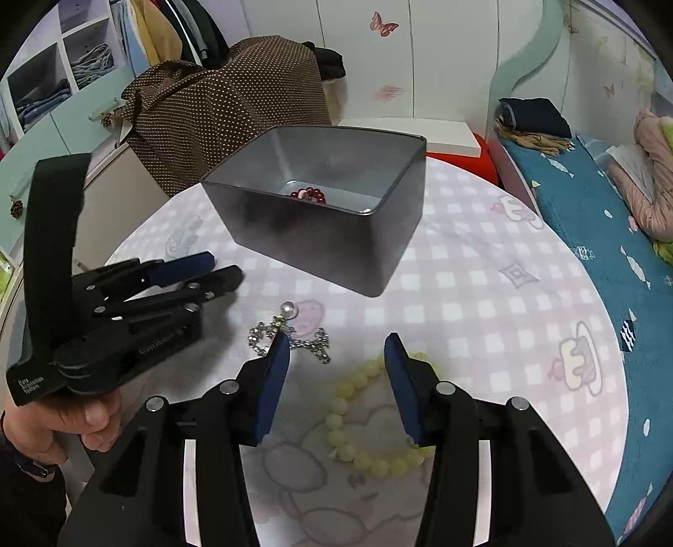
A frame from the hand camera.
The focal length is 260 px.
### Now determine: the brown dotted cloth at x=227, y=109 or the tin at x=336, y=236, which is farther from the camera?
The brown dotted cloth is the farther one.

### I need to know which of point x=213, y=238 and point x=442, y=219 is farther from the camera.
The more distant is point x=213, y=238.

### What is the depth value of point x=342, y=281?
16.9 centimeters or so.

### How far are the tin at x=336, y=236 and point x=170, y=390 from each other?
Close to 15.7 centimeters.

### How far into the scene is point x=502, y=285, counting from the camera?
I'd say 15.2 centimeters.

